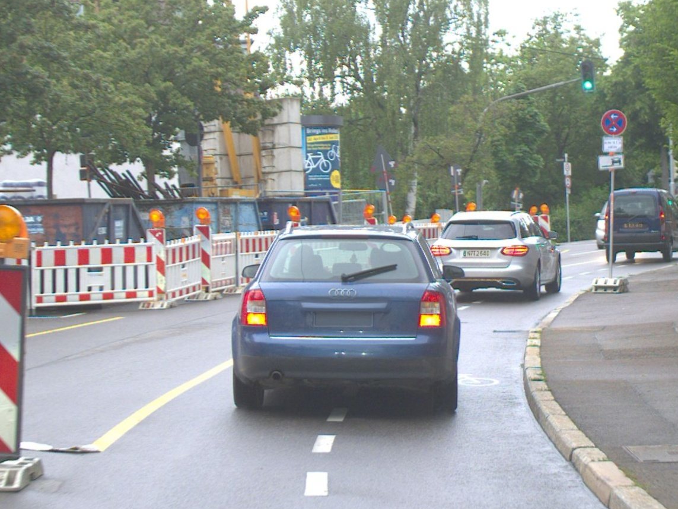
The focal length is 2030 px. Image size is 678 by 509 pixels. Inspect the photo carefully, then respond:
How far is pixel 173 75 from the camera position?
141ft

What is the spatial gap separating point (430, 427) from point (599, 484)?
12.2 ft

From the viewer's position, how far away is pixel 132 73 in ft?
132

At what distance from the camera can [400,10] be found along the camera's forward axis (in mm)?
73651

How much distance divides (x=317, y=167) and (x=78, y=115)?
38.3 ft

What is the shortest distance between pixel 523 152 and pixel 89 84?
1426 inches

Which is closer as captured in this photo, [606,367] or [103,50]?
[606,367]

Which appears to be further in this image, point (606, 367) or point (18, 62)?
point (18, 62)

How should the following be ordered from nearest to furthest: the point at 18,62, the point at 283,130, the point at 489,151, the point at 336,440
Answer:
the point at 336,440, the point at 18,62, the point at 283,130, the point at 489,151

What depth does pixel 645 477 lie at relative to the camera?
431 inches

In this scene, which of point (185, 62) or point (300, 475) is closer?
point (300, 475)

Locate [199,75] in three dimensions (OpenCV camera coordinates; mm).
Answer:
(-2973, -3789, 43253)

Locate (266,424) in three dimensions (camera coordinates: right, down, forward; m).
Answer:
(-0.54, 1.26, 15.19)

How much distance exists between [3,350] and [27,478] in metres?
0.71

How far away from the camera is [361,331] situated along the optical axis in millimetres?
14424

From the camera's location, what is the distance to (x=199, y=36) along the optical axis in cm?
4470

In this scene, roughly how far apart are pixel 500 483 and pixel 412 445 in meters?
2.18

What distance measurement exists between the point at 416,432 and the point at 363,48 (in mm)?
60775

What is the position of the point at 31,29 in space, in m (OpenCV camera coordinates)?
(-4.98, -3.63, 32.85)

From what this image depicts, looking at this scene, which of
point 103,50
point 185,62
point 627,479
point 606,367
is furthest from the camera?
point 185,62

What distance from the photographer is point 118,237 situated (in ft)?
105

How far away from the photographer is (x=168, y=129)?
44492 mm

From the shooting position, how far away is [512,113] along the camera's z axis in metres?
65.5
